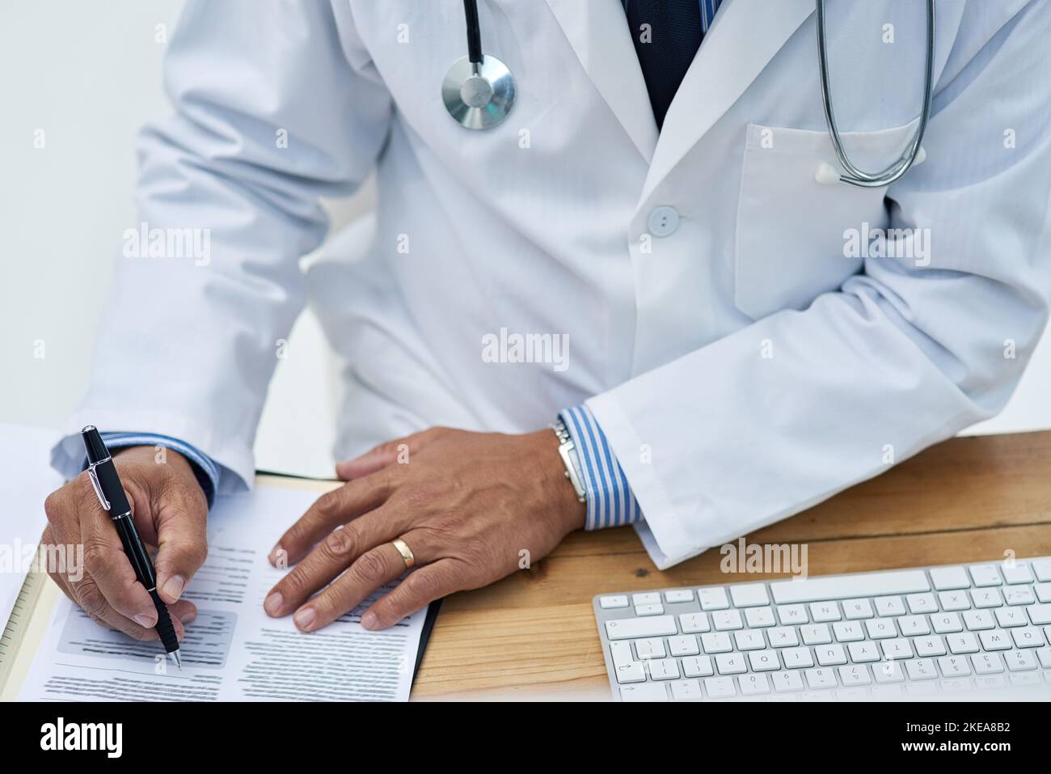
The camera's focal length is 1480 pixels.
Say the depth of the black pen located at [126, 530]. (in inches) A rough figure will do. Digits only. 31
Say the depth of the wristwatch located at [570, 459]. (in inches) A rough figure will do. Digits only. 35
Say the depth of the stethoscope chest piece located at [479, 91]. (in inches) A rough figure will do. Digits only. 35
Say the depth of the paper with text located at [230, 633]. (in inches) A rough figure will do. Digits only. 32
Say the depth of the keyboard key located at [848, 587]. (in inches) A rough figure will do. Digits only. 33
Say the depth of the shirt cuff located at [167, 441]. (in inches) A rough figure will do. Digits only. 34
